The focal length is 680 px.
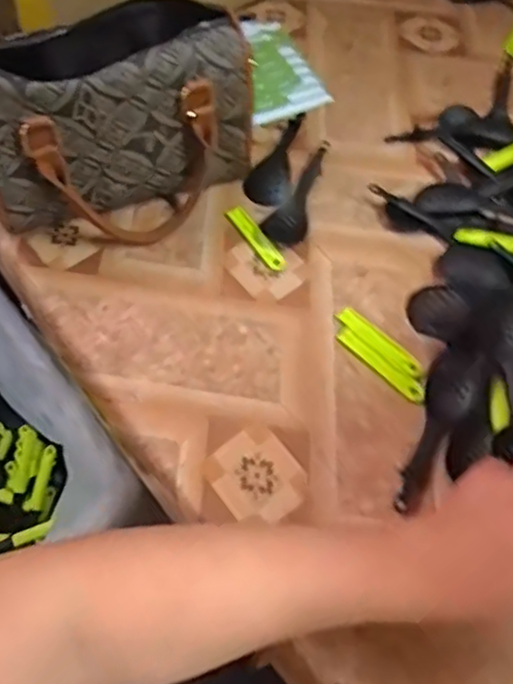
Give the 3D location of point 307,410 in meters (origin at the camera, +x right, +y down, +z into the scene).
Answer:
(0.037, 0.046, 0.514)

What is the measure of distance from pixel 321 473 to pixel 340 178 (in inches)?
10.77

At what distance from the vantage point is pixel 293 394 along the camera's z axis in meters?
0.519

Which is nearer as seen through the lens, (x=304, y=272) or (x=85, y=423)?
(x=304, y=272)

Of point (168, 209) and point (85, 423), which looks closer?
point (168, 209)

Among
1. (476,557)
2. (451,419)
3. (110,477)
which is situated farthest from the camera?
(110,477)

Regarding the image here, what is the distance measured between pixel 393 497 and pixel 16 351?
1.913 ft

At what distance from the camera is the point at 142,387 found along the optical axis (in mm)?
513

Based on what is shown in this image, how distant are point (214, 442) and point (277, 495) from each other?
5.6 centimetres

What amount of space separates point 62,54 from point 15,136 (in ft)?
0.250

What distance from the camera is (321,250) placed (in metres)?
0.583

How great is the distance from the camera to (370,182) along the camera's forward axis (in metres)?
0.618

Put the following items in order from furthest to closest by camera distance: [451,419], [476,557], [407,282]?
[407,282] → [451,419] → [476,557]

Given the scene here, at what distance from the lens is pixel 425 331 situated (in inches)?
21.42

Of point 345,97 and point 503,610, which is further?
point 345,97

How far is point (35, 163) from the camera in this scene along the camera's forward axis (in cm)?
49.4

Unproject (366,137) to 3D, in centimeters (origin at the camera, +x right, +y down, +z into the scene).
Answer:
(10.8, -20.3, 64.9)

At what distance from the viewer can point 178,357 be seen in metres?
0.530

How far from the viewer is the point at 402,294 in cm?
56.4

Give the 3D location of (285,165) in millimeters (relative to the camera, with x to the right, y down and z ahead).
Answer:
(27, -170, 629)

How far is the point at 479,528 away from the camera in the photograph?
405 mm

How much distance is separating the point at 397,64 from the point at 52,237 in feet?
1.377

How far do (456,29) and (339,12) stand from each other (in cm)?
13.6
